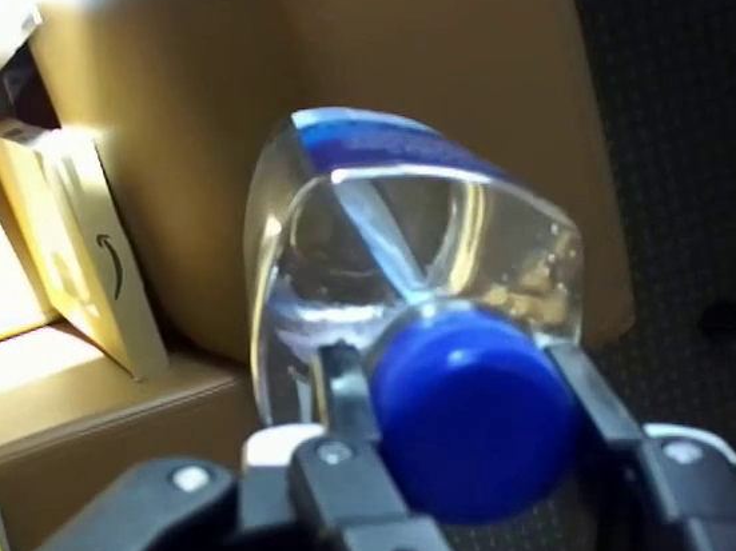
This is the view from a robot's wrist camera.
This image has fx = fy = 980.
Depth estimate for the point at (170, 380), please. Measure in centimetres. 63.3
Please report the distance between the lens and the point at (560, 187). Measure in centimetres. 48.6
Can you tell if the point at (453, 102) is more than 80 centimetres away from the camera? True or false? false
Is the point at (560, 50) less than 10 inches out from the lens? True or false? false
